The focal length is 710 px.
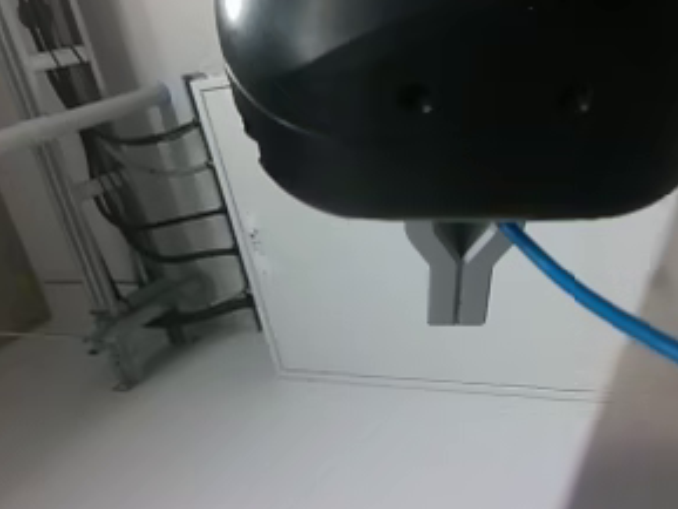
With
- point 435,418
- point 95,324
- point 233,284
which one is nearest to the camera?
point 435,418

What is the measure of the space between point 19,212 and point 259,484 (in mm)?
1454

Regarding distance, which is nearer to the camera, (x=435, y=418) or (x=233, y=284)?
(x=435, y=418)

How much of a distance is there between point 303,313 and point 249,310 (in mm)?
420

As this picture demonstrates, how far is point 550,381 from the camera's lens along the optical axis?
134.9 cm

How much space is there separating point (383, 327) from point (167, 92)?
84.9cm

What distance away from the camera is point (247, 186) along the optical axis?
1.530m

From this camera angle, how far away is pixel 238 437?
1507mm

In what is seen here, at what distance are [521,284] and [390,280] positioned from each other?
0.902ft

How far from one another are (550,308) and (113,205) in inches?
44.29

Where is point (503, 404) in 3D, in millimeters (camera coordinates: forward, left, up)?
(1376, -323, -296)

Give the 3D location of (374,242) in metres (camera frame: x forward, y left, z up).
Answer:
(1.424, -0.070, 0.024)

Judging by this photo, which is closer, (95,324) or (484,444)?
(484,444)

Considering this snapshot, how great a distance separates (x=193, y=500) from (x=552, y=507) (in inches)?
25.72

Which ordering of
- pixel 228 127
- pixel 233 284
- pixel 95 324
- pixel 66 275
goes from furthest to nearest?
pixel 66 275
pixel 233 284
pixel 95 324
pixel 228 127

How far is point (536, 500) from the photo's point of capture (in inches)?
43.42

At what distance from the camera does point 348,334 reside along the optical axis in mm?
1554

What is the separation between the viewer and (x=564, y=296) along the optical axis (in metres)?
1.262

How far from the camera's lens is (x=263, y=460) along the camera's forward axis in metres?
1.403

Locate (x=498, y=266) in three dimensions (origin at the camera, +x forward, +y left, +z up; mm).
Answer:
(1305, -296, -22)

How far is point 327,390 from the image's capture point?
5.240 ft

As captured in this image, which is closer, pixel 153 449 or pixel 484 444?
pixel 484 444

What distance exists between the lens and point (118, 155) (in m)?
1.840
